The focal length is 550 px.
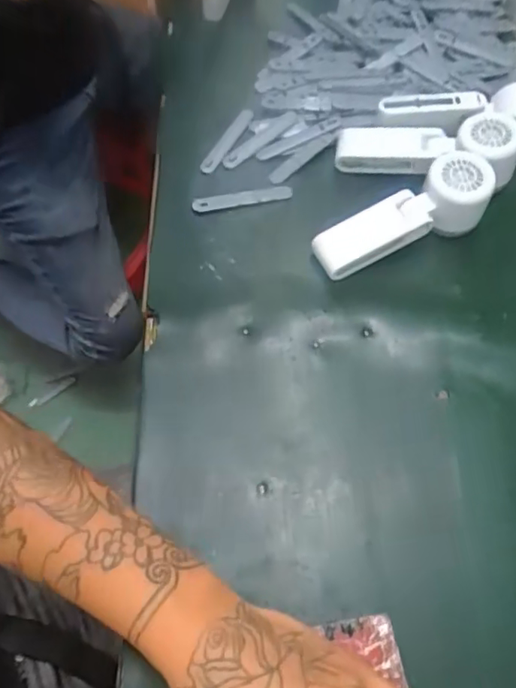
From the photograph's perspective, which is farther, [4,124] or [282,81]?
[4,124]

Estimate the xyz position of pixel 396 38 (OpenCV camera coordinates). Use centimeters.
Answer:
(16.0, -35.4, 63.4)

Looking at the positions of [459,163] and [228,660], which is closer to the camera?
[228,660]

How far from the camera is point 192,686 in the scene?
0.27m

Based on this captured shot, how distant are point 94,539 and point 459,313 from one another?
0.33 m

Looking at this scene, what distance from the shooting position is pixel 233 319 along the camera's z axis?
462 millimetres

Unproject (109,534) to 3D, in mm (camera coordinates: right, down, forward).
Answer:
(-85, 110, 318)

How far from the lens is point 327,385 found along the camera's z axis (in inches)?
17.35

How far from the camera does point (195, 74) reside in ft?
2.75

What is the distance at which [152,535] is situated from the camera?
0.33 m

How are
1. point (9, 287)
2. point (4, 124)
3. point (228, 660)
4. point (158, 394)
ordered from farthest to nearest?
point (9, 287) > point (4, 124) > point (158, 394) > point (228, 660)

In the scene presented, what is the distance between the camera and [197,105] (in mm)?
917

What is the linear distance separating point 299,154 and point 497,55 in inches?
10.81

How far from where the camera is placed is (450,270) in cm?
48.8

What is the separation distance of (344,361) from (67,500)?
0.23 m

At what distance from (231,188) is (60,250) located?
41.1cm

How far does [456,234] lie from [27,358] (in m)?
1.05

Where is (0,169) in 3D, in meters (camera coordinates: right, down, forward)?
(-0.367, -0.250, 0.799)

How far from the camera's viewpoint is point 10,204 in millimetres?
815

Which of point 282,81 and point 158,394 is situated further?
point 282,81

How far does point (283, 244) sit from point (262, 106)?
0.18m

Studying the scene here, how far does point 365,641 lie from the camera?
0.32 m

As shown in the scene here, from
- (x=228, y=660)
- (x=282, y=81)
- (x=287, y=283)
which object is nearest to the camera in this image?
(x=228, y=660)
